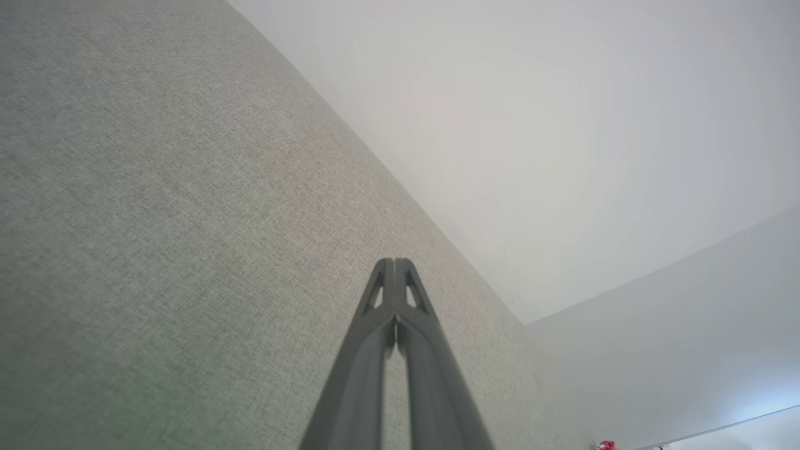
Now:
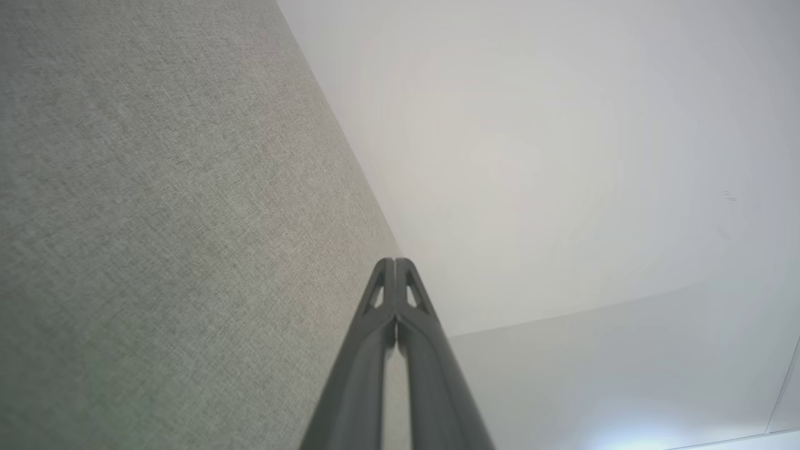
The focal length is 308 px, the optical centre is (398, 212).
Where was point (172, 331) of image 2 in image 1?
[269, 353]
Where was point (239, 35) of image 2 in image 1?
[262, 98]
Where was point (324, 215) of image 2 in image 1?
[372, 230]
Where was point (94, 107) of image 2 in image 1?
[169, 192]
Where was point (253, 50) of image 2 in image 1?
[276, 107]
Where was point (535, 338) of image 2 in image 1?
[628, 303]
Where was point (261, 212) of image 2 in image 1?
[316, 241]
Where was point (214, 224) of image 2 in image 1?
[280, 259]
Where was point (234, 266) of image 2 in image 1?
[304, 291]
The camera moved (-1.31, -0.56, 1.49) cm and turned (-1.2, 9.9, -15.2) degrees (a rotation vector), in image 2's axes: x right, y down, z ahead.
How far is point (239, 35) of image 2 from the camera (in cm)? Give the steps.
In image 1: (262, 98)
Lens distortion: small
Without the rotation = (262, 98) rotated by (1.2, -9.9, 15.2) degrees = (232, 38)
Shift in x = 232 - 239 = -7 px, too small to triangulate
Estimated depth ≈ 26.0 cm
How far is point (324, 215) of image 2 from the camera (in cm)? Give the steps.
In image 1: (372, 230)
Lens distortion: small
Without the rotation = (372, 230) rotated by (1.2, -9.9, 15.2) degrees = (315, 209)
Shift in x = 315 - 324 = -9 px, too small to triangulate
Estimated depth ≈ 28.4 cm
